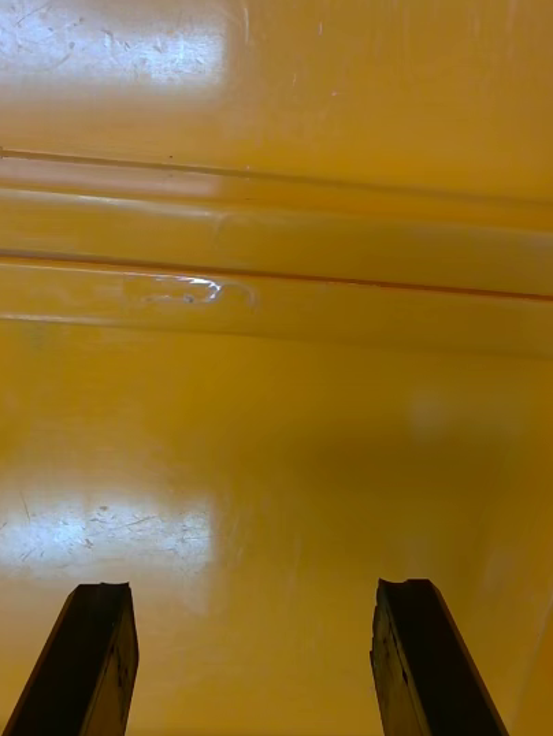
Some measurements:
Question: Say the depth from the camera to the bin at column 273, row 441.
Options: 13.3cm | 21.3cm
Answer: 21.3cm

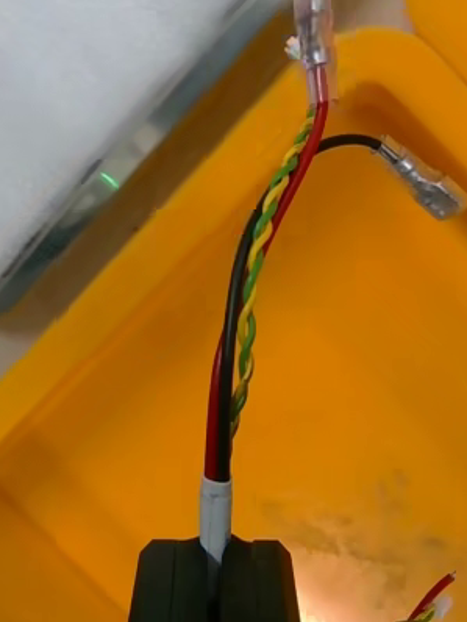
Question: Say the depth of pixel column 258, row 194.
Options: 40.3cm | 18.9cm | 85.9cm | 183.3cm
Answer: 18.9cm

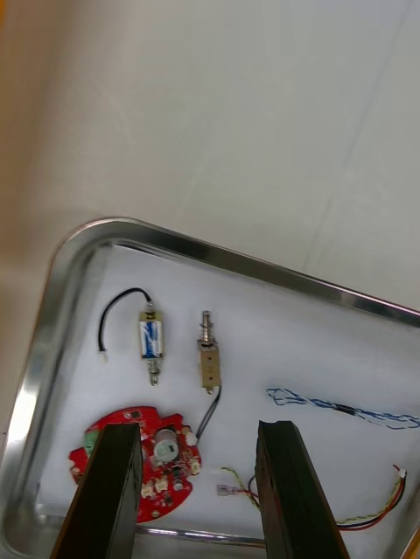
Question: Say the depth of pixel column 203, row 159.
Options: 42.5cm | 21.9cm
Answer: 21.9cm

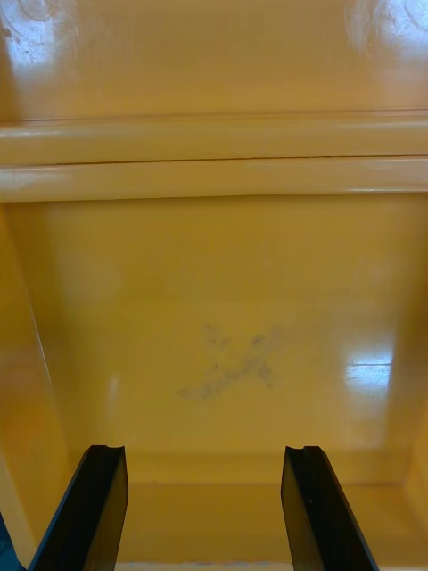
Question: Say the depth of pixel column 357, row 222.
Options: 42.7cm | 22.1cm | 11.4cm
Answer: 22.1cm

